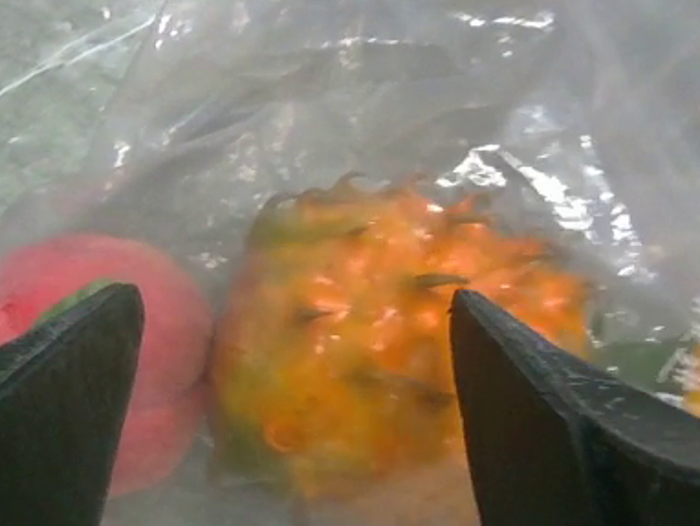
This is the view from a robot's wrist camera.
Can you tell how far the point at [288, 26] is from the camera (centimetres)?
25.7 cm
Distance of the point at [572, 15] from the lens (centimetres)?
29.1 cm
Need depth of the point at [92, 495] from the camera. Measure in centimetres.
12.7 cm
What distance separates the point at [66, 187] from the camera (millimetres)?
235 mm
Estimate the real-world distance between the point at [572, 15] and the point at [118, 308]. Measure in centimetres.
23.1 cm
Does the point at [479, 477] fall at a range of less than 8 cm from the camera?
no
